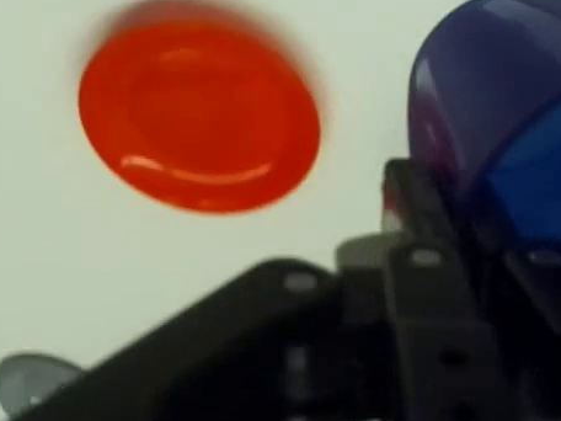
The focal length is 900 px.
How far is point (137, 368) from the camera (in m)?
0.103
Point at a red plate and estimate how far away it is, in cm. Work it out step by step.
Location: (199, 115)
Edges: (103, 37), (299, 184)
Apparent size = √((299 - 103)² + (184 - 37)²) = 245 px
True size ≈ 9.6 cm
Depth = focal length × true size / apparent size = 900 × 9.6 / 245 = 35.3 cm
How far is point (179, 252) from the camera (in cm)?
41.7
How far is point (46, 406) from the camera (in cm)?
9.8
